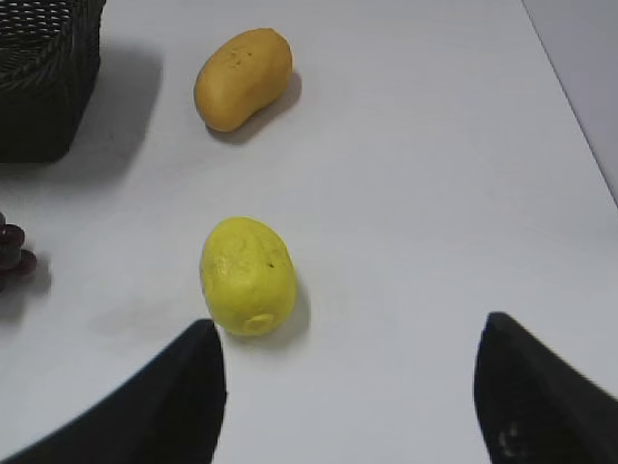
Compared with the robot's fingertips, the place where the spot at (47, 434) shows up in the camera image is lower.
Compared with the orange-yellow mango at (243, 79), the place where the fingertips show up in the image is lower.
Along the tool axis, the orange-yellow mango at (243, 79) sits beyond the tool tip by 383 millimeters.
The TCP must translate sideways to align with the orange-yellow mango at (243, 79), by 86 millimeters left.
